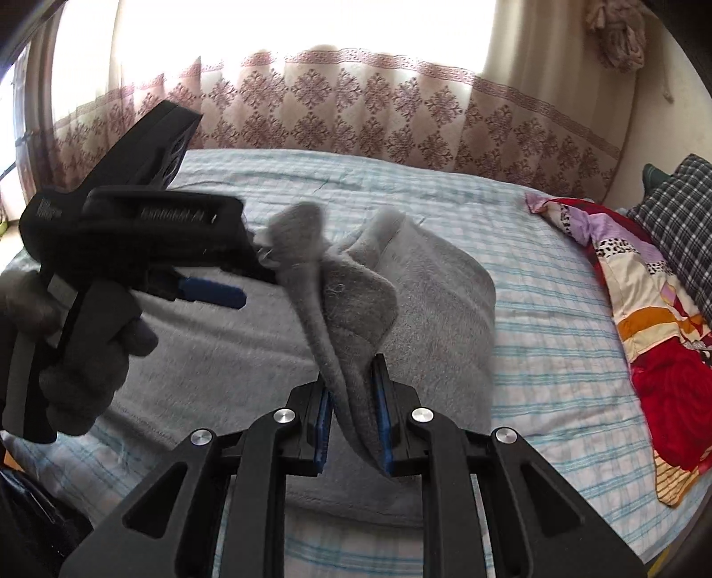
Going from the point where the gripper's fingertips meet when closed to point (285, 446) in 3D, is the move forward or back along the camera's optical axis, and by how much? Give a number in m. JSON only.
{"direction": "back", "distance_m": 0.063}

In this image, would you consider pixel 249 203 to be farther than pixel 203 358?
Yes

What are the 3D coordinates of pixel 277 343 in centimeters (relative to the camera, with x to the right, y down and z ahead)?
(-6.7, 4.4, 23.3)

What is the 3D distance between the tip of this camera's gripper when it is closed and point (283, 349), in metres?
0.12

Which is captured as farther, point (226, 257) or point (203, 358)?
point (203, 358)

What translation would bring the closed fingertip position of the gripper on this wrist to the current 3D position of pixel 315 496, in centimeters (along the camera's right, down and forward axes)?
(-2.5, 9.0, 0.6)

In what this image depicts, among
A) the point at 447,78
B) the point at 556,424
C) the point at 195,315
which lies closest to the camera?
the point at 556,424

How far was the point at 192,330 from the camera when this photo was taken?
0.23 metres

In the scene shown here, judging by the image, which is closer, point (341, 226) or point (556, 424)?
point (556, 424)

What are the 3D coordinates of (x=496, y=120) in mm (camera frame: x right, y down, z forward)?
(465, -563, 668)

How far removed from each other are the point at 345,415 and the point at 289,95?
0.92m

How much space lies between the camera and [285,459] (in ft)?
0.20

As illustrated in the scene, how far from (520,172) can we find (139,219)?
1.01m

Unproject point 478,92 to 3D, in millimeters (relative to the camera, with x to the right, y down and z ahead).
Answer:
(397, -639, 624)

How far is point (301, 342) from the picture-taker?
0.774ft

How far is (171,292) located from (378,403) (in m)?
0.18

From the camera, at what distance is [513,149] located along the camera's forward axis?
2.318 feet

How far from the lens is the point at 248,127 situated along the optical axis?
78.7cm

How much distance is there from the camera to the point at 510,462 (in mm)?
51

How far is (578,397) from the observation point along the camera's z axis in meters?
0.20

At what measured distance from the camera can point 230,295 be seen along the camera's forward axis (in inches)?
8.23

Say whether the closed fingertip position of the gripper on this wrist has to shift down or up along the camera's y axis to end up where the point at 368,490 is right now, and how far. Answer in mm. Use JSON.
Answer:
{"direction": "down", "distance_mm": 89}

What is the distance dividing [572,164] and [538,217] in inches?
23.64

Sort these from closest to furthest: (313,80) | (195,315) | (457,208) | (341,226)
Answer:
(195,315)
(341,226)
(457,208)
(313,80)

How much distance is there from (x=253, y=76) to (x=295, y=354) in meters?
0.95

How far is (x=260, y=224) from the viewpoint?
38.6 centimetres

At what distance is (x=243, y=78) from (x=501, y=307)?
0.97 meters
